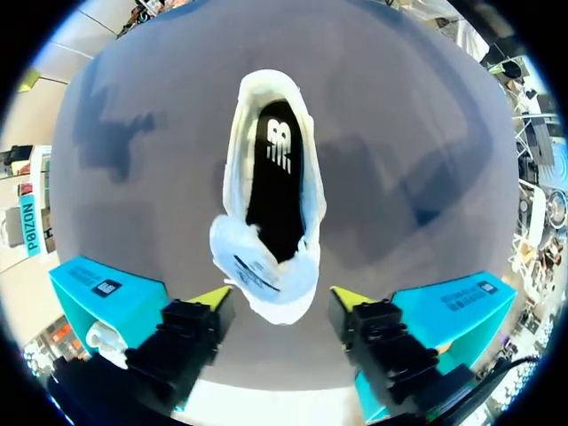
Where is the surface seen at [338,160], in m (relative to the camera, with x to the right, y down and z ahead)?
(0.074, -0.075, 0.232)

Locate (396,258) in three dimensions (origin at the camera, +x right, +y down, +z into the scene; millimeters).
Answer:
(181, 66, 255)

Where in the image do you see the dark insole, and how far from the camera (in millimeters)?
[277,173], 198 millimeters

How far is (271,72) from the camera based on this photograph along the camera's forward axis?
108mm

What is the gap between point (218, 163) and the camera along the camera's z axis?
237 millimetres

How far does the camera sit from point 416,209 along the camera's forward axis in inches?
9.46

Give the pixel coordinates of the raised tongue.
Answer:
[267,282]

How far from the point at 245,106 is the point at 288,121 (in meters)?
0.06

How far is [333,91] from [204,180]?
0.22 metres

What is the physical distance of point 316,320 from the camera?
278 mm

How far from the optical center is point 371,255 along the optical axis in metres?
0.26

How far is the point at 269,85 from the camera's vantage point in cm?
11.8

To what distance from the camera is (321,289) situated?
0.27 m

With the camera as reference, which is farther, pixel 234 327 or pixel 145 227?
pixel 234 327

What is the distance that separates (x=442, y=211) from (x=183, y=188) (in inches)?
16.69

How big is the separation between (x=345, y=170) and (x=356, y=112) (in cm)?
8.9

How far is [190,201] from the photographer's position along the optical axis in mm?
247

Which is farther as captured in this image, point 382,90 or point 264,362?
point 264,362

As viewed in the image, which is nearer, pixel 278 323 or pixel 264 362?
pixel 278 323
